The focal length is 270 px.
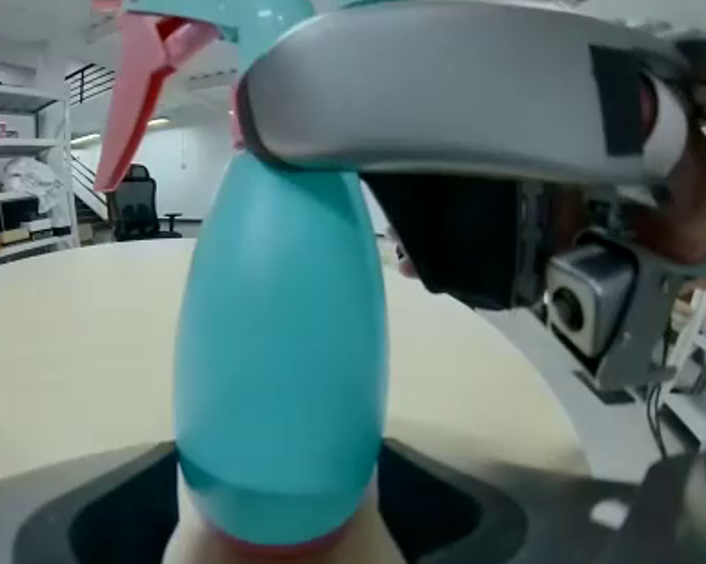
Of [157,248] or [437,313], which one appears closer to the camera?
[437,313]

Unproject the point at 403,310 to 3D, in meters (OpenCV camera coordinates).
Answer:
(0.066, 0.036, 0.368)

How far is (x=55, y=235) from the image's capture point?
1463 millimetres

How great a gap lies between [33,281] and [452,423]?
63.5cm

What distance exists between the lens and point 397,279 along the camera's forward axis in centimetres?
51.0

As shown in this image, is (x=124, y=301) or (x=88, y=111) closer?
(x=124, y=301)

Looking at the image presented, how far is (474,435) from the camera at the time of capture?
6.75 inches

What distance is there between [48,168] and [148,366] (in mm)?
2699

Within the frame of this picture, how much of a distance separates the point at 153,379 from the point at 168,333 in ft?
0.244

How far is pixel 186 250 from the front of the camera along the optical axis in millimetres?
568

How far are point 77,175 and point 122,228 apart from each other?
15.957ft

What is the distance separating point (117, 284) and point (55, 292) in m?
0.103

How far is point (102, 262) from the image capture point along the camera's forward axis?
1.351ft

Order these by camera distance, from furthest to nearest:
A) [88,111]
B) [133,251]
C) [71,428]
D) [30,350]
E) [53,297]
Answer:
[88,111]
[133,251]
[53,297]
[30,350]
[71,428]

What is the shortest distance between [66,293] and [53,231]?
2430 millimetres

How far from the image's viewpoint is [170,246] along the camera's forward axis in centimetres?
57.7

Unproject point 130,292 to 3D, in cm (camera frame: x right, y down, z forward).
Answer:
(-31.0, 0.9, 30.4)

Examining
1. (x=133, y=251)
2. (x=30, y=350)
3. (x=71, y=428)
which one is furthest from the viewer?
(x=133, y=251)

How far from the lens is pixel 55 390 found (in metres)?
0.116

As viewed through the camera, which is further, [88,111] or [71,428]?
[88,111]

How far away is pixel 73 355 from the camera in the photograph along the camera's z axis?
15.7 centimetres

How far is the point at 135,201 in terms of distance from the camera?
81.88 inches

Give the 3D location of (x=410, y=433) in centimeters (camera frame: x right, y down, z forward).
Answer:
(4.1, 9.6, 16.6)
